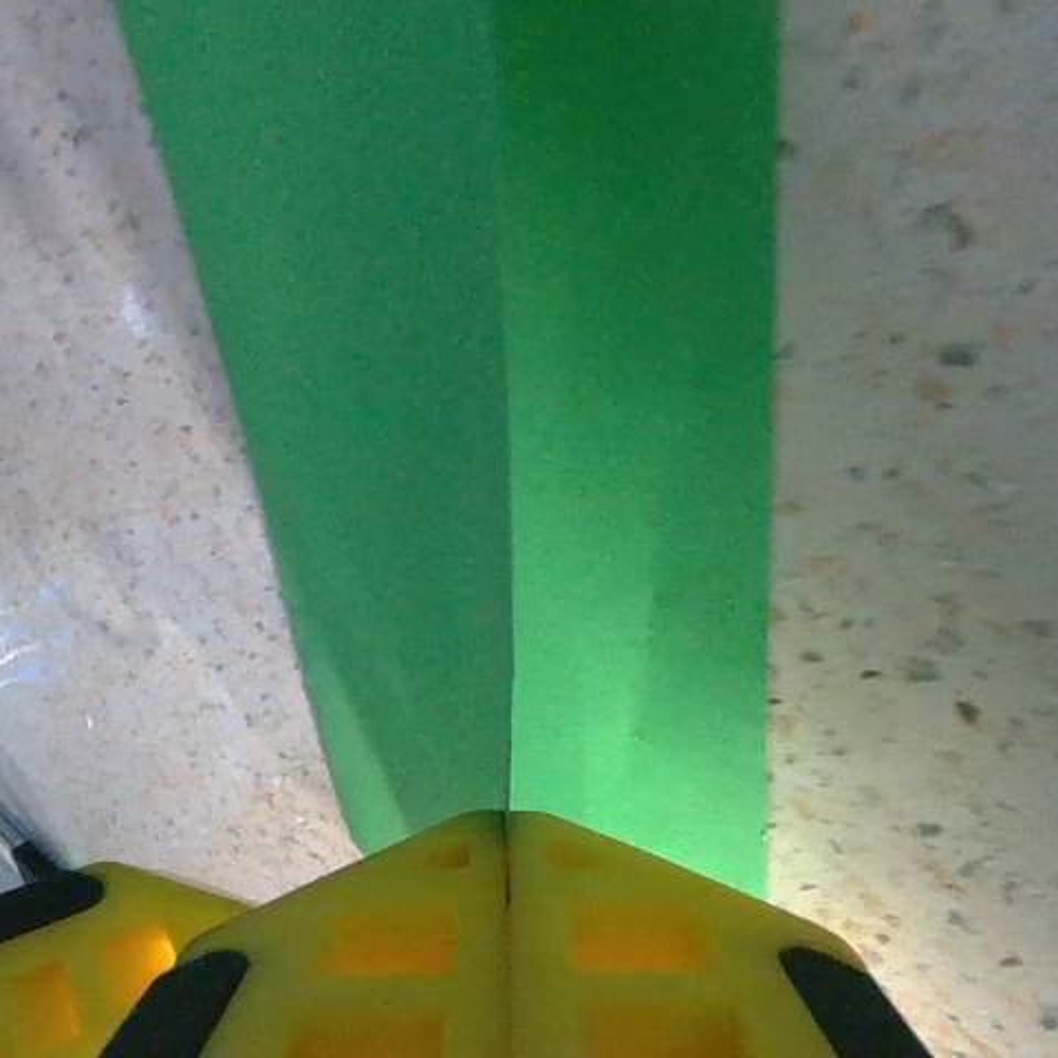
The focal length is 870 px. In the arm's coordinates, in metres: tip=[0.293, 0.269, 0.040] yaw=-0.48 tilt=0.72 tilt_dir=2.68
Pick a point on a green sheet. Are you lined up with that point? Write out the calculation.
Green sheet: pixel (481, 221)
Going straight down, the gripper lands at: (635, 744)
Offset right in the picture ≈ -0.023 m
Offset up in the picture ≈ 0.061 m
Picture right, in the arm's axes = (cos(yaw), sin(yaw)) = (cos(-0.48), sin(-0.48)) = (0.887, -0.462)
Picture up, in the arm's axes = (-sin(yaw), cos(yaw)) = (0.462, 0.887)
Move = offset right × picture right + offset up × picture up = -0.023 × (0.887, -0.462) + 0.061 × (0.462, 0.887) = (0.008, 0.065) m
New position = tip + move = (0.293, 0.269) + (0.008, 0.065) = (0.301, 0.334) m
Distance to move = √(0.008² + 0.065²) = 0.065 m
Lined up (within 0.02 m)? 0.065 ≥ 0.02, so no
